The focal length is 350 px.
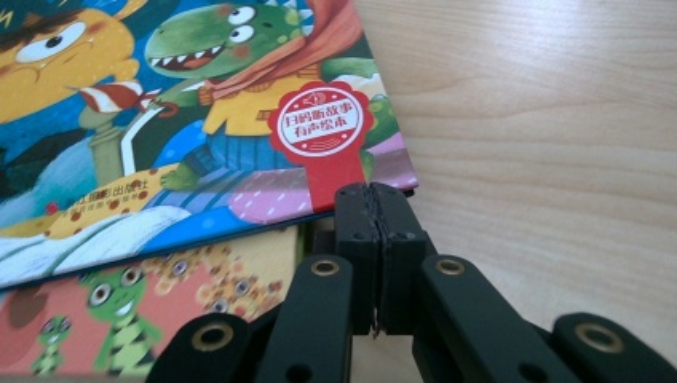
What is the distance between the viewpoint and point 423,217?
0.13 metres

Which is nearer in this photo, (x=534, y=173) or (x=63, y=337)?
(x=63, y=337)

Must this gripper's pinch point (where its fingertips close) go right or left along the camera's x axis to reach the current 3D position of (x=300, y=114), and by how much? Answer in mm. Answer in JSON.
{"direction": "left", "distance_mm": 22}

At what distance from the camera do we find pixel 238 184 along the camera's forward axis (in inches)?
4.55

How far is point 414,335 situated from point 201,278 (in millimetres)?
69

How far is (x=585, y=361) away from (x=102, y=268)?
13.1 cm

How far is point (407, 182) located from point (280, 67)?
0.252 feet

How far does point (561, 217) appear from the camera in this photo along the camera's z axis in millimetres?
122

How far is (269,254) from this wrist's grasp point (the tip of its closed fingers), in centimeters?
3.4

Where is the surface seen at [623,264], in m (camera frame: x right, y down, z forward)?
(0.093, 0.024, 0.112)

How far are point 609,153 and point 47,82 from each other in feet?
0.78

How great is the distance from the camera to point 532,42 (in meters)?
0.16

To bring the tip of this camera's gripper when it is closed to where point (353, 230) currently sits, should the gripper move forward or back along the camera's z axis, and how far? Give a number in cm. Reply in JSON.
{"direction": "back", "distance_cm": 3.6}

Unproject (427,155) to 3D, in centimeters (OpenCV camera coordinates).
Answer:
(3.7, -1.5, 14.3)

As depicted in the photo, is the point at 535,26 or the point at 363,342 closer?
the point at 363,342

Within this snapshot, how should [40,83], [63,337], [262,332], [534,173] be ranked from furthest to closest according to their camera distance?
[40,83] > [534,173] > [63,337] > [262,332]

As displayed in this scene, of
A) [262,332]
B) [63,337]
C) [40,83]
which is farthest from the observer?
[40,83]

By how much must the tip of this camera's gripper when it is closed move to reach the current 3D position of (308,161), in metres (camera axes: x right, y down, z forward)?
(-0.018, -0.016, 0.004)

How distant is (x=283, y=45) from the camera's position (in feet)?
0.47

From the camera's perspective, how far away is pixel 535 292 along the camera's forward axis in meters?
0.11

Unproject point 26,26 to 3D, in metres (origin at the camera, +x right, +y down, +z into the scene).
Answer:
(-0.163, -0.087, 0.181)

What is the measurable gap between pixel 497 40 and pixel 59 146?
0.20 metres

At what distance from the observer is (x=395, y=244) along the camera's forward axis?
0.235 ft

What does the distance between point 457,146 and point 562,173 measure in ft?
0.13

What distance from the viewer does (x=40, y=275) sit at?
0.367ft

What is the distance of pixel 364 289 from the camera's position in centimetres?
7.6

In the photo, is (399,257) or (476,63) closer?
(399,257)
